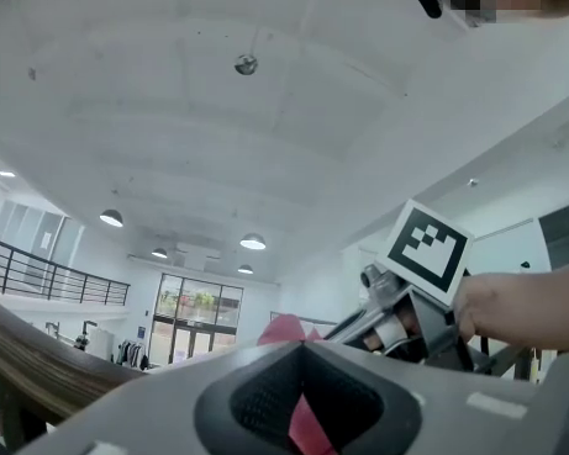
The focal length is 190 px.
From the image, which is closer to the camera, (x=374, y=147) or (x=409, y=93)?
(x=409, y=93)

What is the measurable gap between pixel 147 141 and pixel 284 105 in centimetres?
241.1

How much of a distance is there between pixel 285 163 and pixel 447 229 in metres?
3.191

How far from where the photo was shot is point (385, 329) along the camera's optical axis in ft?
0.428

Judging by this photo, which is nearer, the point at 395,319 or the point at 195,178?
the point at 395,319

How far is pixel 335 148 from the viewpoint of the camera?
271.9 centimetres

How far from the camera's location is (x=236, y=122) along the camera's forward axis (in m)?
2.549

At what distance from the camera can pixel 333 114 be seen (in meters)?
2.237

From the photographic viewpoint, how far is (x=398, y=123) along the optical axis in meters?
1.719

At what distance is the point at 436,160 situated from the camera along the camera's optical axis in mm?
1172

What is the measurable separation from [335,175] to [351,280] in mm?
1795

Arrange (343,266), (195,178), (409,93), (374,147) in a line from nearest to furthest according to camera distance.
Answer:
(409,93) < (374,147) < (343,266) < (195,178)

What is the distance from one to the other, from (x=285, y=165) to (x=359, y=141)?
1265mm

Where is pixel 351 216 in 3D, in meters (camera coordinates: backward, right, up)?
(-2.322, 0.851, 0.156)

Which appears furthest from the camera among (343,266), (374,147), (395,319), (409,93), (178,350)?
(178,350)

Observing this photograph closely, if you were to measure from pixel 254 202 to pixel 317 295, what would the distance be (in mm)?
2401

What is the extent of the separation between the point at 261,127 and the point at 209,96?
0.814 meters

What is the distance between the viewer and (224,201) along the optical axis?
13.887ft

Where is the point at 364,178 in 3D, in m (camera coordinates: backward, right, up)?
(-2.193, 0.979, 0.634)

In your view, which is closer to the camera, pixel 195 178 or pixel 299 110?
pixel 299 110

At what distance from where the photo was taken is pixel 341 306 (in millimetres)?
2526

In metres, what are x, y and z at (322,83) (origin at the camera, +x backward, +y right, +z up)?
(-1.909, 0.403, 1.687)

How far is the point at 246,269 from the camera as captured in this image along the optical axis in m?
5.333
